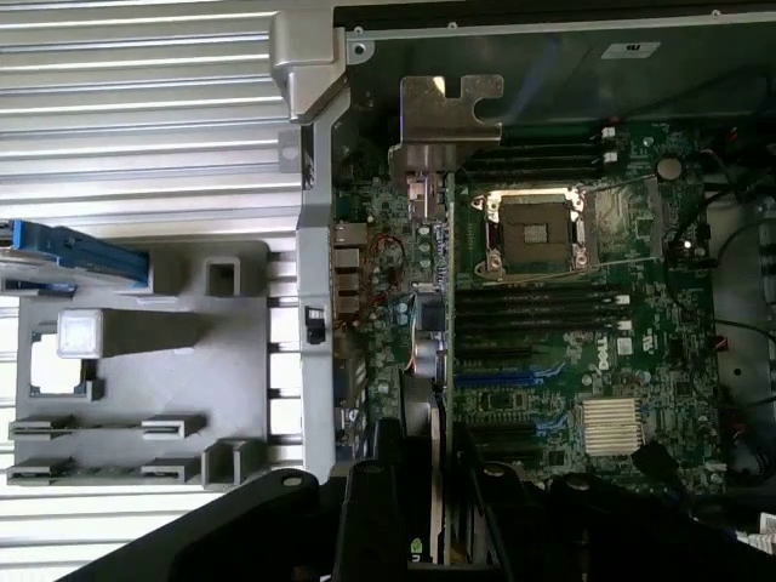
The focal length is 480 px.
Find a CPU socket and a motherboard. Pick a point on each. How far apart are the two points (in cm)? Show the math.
CPU socket: pixel (537, 227), depth ≈ 38.9 cm
Motherboard: pixel (535, 291), depth ≈ 38.5 cm
Difference in the image plane ≈ 5.3 cm
Depth difference = 38.9 - 38.5 = 0.4 cm
Total distance = √(difference in the image plane² + depth difference²) = √(5.3² + 0.4²) = 5.3 cm
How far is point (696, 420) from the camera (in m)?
0.38
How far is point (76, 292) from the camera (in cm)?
41.1
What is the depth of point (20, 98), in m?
0.44
